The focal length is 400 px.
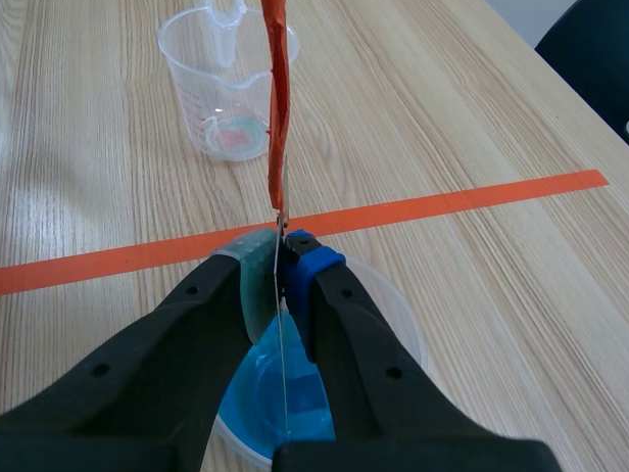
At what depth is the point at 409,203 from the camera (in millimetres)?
326

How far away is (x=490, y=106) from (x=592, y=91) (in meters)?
0.21

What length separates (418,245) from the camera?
0.30m

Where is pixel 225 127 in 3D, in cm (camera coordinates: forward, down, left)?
(29.1, -7.9, 6.5)

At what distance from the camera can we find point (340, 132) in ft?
1.20

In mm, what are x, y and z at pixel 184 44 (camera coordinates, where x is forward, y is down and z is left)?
(291, -140, 95)

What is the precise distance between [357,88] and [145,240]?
0.26 m

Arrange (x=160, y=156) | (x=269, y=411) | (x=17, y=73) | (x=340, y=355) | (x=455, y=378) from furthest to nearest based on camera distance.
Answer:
(x=17, y=73) > (x=160, y=156) > (x=455, y=378) > (x=269, y=411) > (x=340, y=355)

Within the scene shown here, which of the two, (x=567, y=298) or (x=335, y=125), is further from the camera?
(x=335, y=125)

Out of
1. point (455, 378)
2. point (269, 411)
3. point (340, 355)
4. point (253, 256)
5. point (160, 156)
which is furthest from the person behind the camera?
point (160, 156)

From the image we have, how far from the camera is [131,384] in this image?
0.206 feet

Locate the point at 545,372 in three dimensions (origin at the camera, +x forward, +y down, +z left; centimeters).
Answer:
(26.0, 9.1, -15.4)

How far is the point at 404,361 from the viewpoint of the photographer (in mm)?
67

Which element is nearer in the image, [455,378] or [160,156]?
[455,378]

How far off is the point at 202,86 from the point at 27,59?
237mm

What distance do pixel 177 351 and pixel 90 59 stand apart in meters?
0.41

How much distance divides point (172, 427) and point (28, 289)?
23.6 cm

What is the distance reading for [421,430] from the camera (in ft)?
0.18

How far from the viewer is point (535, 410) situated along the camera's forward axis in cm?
24.5

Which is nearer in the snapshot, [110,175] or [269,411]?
[269,411]

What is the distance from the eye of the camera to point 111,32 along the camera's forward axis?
0.41 meters

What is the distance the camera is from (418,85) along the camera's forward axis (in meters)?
0.42
